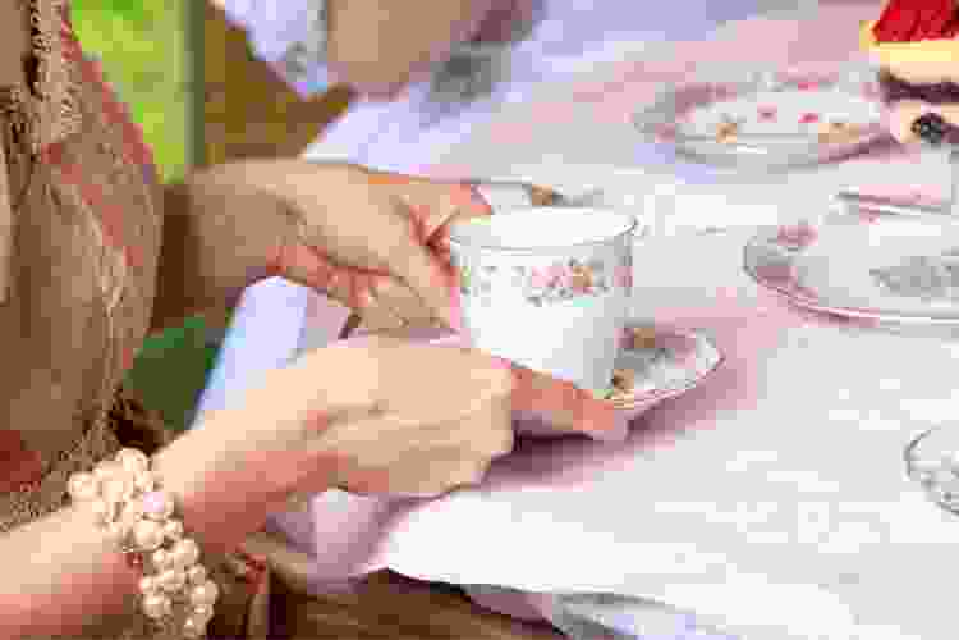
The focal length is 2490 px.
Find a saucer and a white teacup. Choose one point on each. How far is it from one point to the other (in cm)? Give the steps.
Saucer: at (634, 360), depth ≈ 116.4 cm
White teacup: at (547, 288), depth ≈ 109.1 cm
Gap in the image plane ≈ 5.4 cm
Depth gap = 116.4 − 109.1 = 7.3 cm
Straight-line distance = √(gap in the image plane² + depth gap²) = √(5.4² + 7.3²) = 9.1 cm
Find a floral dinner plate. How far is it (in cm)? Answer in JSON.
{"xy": [767, 118], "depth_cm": 155.8}
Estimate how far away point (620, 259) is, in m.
1.10
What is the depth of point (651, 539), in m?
1.03
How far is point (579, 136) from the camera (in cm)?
158.5
